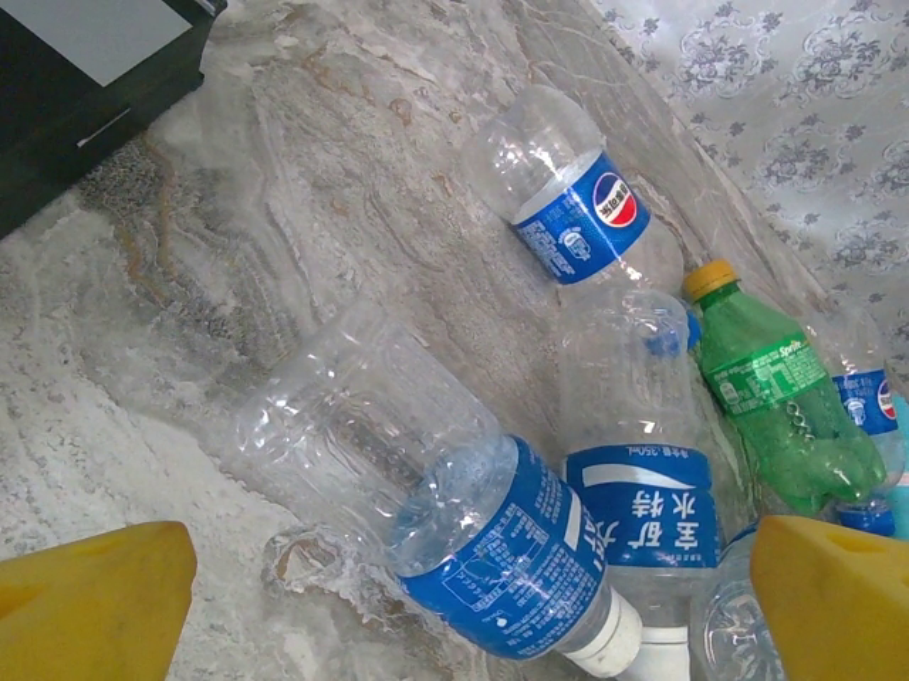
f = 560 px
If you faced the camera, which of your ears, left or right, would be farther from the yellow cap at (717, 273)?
right
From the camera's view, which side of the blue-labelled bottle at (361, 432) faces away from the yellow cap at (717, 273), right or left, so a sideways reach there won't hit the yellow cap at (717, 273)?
left
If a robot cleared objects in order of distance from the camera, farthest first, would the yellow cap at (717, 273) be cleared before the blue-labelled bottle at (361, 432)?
yes
